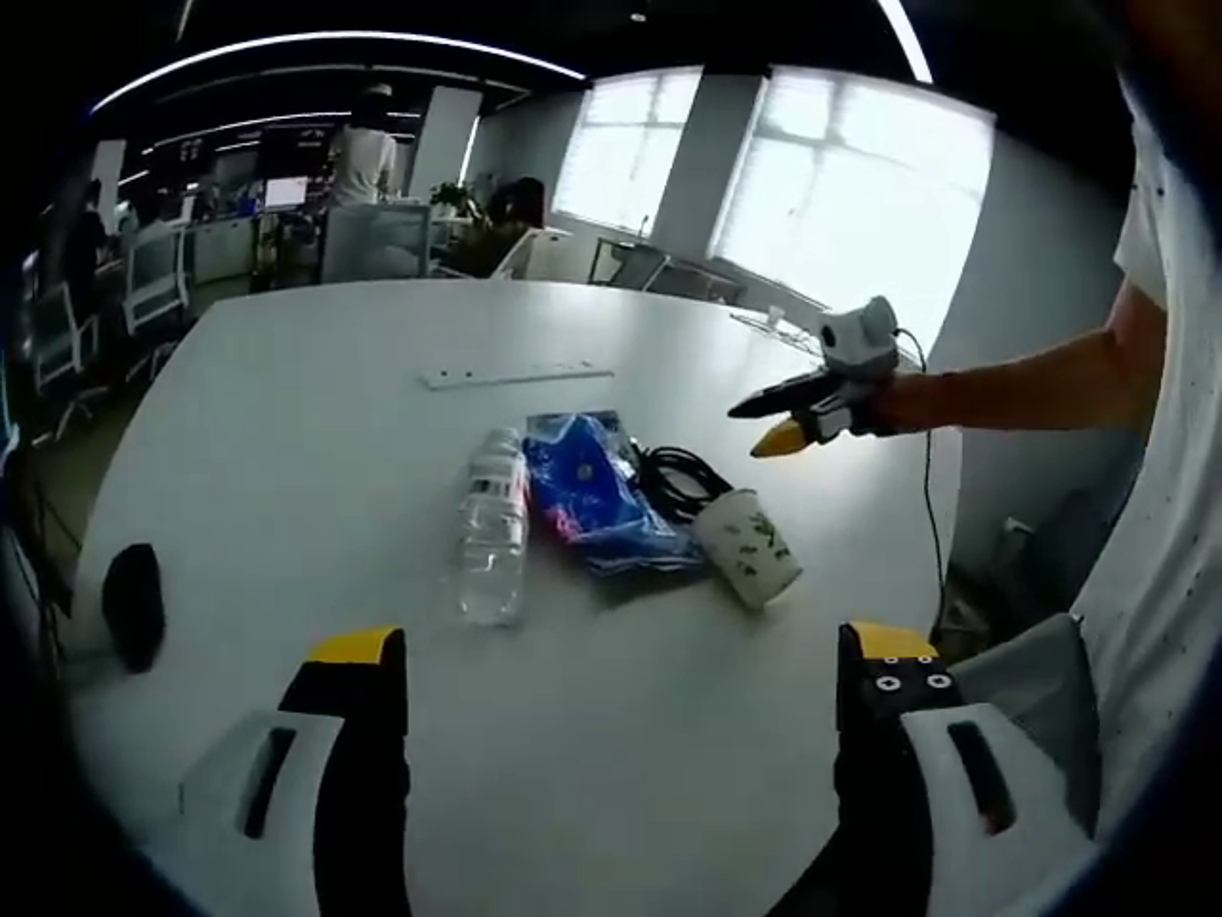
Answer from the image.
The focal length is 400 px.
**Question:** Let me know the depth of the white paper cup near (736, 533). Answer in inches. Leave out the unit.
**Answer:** 11.8

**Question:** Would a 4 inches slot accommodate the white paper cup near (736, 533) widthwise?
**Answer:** yes

